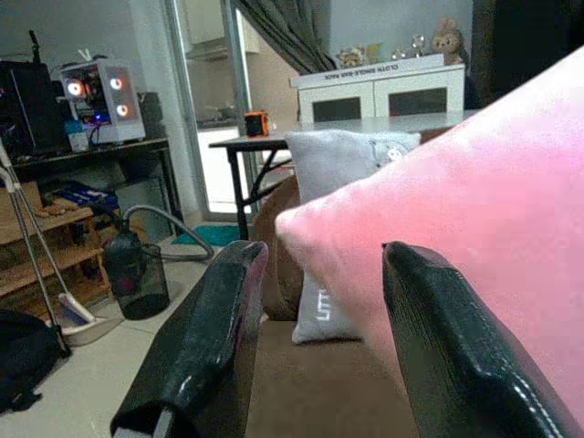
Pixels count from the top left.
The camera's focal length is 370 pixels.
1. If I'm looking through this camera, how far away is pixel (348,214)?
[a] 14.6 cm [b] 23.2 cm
[b] 23.2 cm
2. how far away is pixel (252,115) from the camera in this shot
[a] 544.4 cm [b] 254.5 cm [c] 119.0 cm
[c] 119.0 cm
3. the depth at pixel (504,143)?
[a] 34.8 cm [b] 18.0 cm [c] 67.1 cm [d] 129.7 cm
[b] 18.0 cm
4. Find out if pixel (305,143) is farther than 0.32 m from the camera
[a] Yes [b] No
[a] Yes
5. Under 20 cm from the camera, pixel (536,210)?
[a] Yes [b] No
[a] Yes
